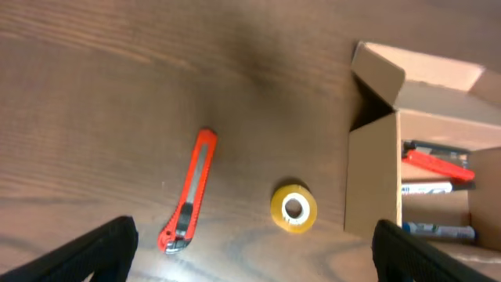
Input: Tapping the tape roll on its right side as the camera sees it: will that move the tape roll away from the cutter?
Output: No.
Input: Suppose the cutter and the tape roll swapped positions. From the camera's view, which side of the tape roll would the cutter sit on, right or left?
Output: Right.
